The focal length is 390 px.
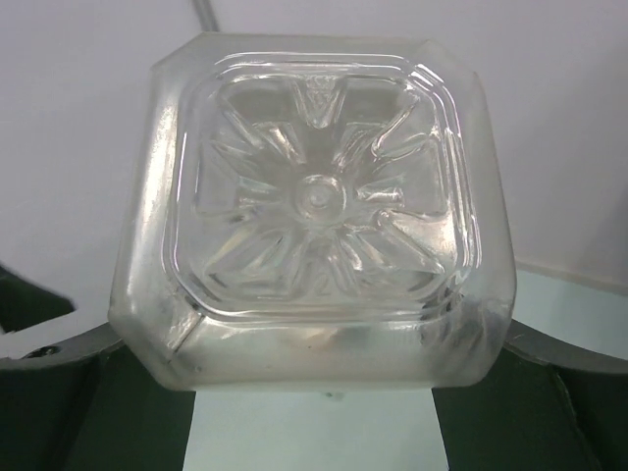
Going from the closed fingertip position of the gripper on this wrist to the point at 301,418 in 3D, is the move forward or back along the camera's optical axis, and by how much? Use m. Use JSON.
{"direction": "forward", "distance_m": 0.429}

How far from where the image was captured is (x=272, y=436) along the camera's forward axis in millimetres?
568

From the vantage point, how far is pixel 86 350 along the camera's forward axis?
77mm

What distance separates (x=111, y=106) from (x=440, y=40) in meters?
0.618

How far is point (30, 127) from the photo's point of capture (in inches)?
25.76

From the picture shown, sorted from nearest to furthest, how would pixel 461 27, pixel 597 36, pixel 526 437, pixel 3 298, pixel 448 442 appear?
pixel 526 437 < pixel 448 442 < pixel 3 298 < pixel 597 36 < pixel 461 27

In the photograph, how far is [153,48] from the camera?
2.586 ft

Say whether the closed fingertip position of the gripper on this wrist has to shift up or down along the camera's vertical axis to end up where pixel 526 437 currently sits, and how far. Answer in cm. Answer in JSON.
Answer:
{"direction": "down", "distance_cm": 2.1}

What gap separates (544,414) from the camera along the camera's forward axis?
0.065m

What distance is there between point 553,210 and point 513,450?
65.0cm

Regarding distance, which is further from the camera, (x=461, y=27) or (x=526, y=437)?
(x=461, y=27)

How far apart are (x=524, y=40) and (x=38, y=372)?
623 mm

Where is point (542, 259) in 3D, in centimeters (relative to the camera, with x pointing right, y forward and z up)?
(40.2, 68.4, -3.8)

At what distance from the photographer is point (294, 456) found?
53.6 centimetres

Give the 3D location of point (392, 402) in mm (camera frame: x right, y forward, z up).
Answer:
(109, 565, -243)

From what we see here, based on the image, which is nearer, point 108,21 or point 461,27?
point 461,27

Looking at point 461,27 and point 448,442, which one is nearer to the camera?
point 448,442

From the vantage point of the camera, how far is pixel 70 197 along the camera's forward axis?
0.726 m

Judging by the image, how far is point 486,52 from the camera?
0.545 meters

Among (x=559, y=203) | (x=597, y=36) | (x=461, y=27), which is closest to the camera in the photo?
(x=597, y=36)

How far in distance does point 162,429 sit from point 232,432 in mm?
556

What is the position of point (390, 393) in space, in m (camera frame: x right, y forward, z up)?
(0.108, 0.575, -0.234)

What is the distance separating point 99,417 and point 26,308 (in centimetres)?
34.8

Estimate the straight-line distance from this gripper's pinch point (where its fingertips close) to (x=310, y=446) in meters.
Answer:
0.482

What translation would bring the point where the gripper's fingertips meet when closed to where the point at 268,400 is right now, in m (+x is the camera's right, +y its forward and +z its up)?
(-0.079, 0.466, -0.245)

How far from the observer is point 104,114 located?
2.437 ft

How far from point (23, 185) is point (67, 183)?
7.0cm
